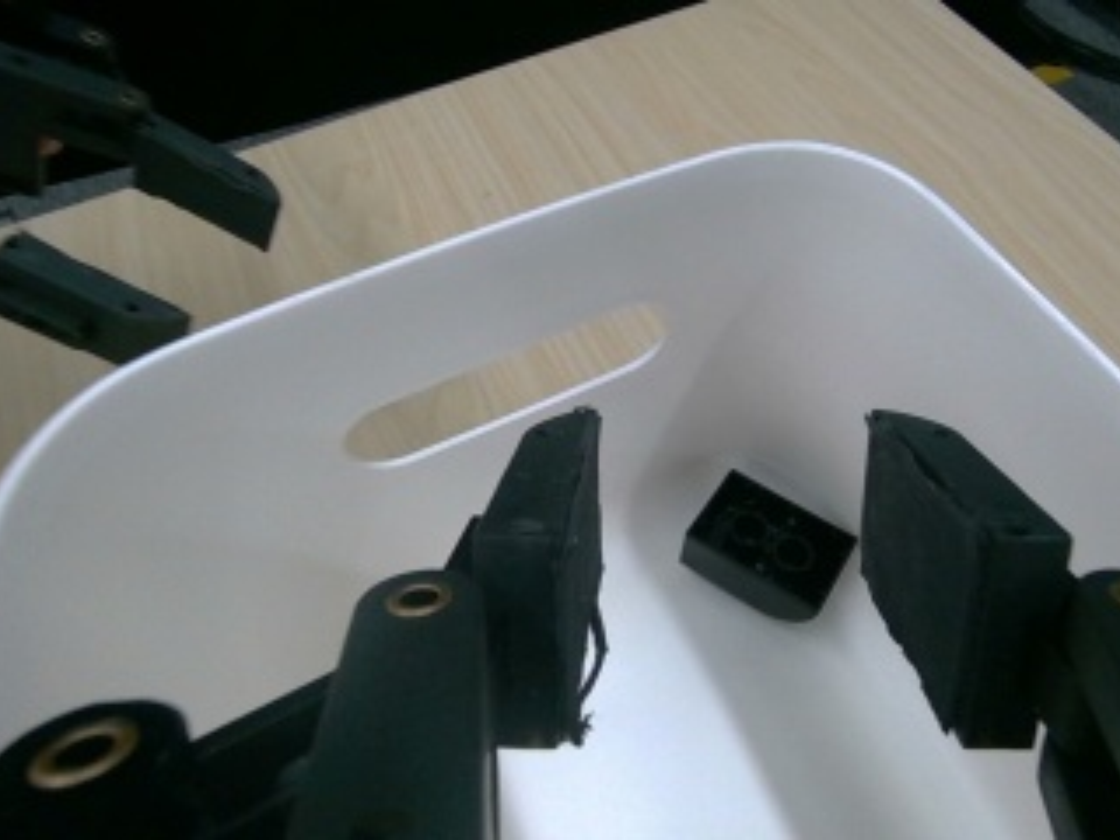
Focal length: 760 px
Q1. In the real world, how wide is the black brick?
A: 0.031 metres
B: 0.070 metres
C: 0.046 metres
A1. C

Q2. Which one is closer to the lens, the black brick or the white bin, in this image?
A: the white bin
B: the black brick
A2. A

